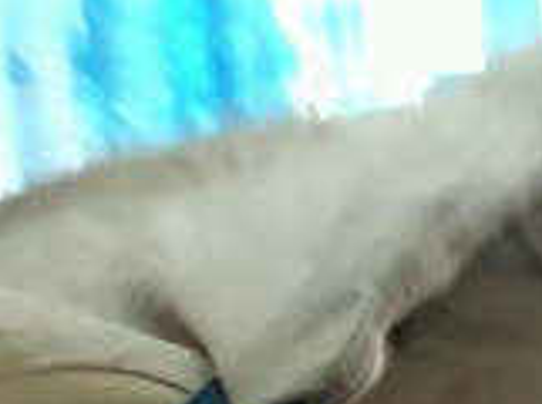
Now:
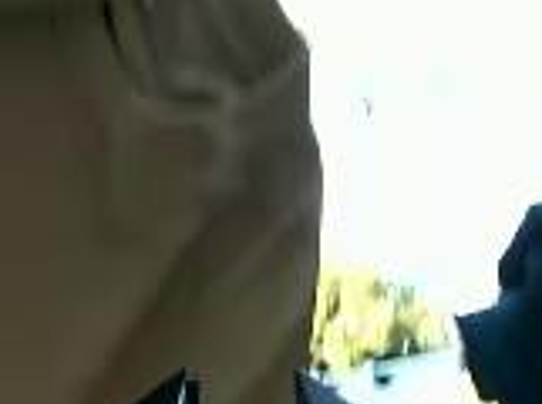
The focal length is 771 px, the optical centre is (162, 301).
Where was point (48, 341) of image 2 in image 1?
out of view
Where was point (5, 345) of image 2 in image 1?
out of view
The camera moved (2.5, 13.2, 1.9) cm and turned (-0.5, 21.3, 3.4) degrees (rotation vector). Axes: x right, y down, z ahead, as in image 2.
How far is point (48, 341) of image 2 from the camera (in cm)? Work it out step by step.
Same point in image 1: out of view, so can't triangulate
Estimated depth ≈ 29.4 cm
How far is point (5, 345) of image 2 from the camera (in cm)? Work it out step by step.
Same point in image 1: out of view, so can't triangulate
Estimated depth ≈ 29.3 cm
